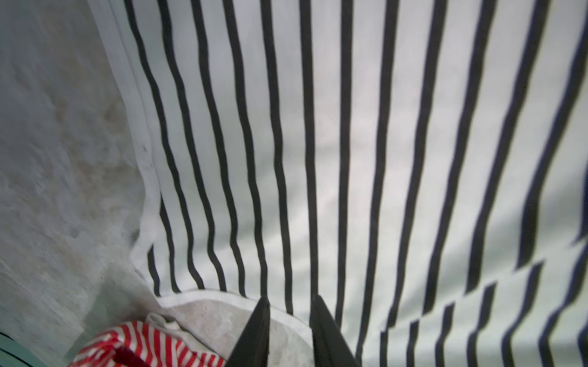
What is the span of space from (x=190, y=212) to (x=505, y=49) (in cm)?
19.0

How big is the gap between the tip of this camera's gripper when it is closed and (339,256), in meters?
0.056

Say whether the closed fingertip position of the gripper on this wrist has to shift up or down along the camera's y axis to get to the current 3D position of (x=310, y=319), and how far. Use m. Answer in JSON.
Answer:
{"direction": "down", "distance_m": 0.046}

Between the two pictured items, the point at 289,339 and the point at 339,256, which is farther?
the point at 289,339

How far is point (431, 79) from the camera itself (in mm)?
96

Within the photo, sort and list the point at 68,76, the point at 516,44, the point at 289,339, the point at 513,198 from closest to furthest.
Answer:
1. the point at 516,44
2. the point at 513,198
3. the point at 68,76
4. the point at 289,339

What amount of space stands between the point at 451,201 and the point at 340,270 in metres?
0.077

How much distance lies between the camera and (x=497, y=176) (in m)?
0.105

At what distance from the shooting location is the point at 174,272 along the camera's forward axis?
0.572 ft

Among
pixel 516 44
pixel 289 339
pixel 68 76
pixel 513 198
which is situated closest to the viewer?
pixel 516 44

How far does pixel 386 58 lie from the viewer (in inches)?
3.81

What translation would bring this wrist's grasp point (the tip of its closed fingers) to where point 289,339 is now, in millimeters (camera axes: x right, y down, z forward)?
(0, 69, 81)

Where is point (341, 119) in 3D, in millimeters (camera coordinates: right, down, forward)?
(27, -34, 110)

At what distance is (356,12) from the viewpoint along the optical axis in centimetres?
9.3

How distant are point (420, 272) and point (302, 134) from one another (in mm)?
111

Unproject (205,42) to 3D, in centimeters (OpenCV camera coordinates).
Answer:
(-4.5, -7.2, 10.9)

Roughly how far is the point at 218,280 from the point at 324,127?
0.453 ft

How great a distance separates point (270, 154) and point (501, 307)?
0.556 ft

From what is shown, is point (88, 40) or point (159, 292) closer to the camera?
point (88, 40)

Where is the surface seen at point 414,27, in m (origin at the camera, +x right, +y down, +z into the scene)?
(0.055, -0.066, 0.091)

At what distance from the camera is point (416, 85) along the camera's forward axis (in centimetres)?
9.8

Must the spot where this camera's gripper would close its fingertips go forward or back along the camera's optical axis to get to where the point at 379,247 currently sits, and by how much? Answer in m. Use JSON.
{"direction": "forward", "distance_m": 0.037}

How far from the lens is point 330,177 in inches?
4.79

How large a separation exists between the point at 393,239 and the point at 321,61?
0.342 feet

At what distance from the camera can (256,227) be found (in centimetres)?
14.4

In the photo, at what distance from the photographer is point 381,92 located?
0.334 ft

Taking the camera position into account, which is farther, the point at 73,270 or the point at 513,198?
the point at 73,270
